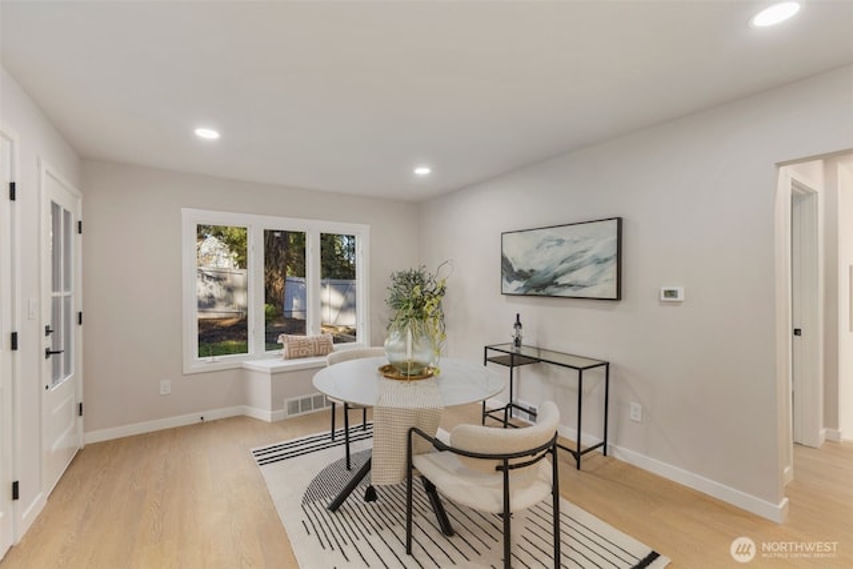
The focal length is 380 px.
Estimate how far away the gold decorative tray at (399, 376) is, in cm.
238.1
